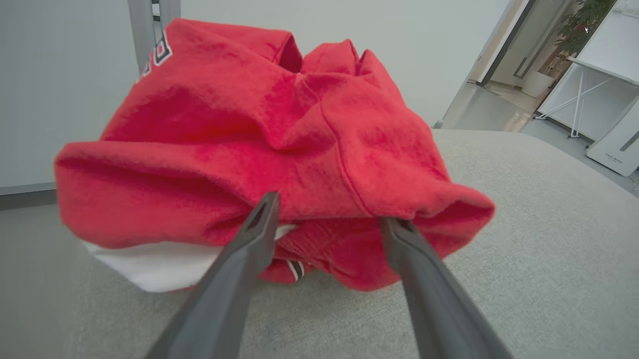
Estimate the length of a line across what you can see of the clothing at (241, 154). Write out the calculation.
True size ≈ 17.3 cm
Opposite edges: (56, 156), (439, 153)
Size in the image = √((439 − 56)² + (156 − 153)²) = 383 px
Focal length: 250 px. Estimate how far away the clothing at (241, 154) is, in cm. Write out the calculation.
Depth = focal length × true size ÷ size in the image = 250 × 17.3 ÷ 383 = 11.3 cm
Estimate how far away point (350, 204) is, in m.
0.10
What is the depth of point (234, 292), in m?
0.07
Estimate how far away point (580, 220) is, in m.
0.34
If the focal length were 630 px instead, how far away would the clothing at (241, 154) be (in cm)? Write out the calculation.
Depth = focal length × true size ÷ size in the image = 630 × 17.3 ÷ 383 = 28.5 cm
